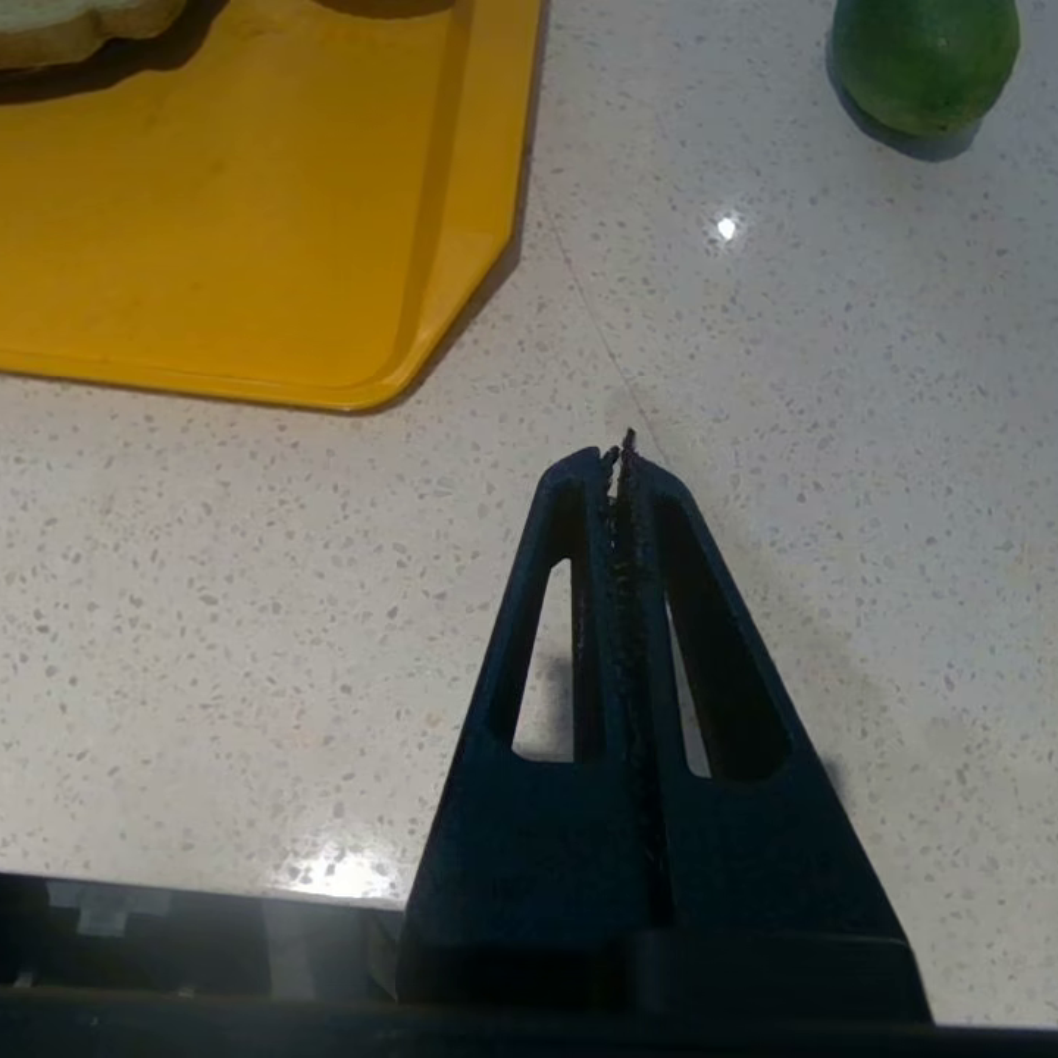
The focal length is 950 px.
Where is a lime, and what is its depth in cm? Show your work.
Location: (920, 49)
Endpoints: (835, 68), (1011, 68)
Apparent span = 1011 - 835 = 176 px
Real span ≈ 6.4 cm
Depth = focal length * real span / apparent span = 950 * 6.4 / 176 = 34.5 cm
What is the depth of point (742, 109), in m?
0.391
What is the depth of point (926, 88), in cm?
35.5
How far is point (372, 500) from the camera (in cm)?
33.7
